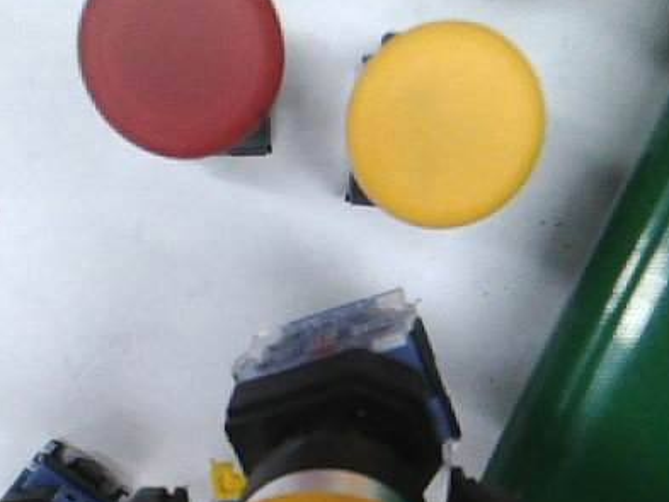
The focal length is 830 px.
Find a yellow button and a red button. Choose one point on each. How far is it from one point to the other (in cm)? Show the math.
Yellow button: pixel (446, 104), depth ≈ 15.9 cm
Red button: pixel (179, 57), depth ≈ 15.7 cm
Offset across the image ≈ 5.1 cm
Depth offset = 15.9 - 15.7 = 0.2 cm
Total distance = √(offset across the image² + depth offset²) = √(5.1² + 0.2²) = 5.1 cm
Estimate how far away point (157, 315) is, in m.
0.245
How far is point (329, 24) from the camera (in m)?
0.226
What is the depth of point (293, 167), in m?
0.235
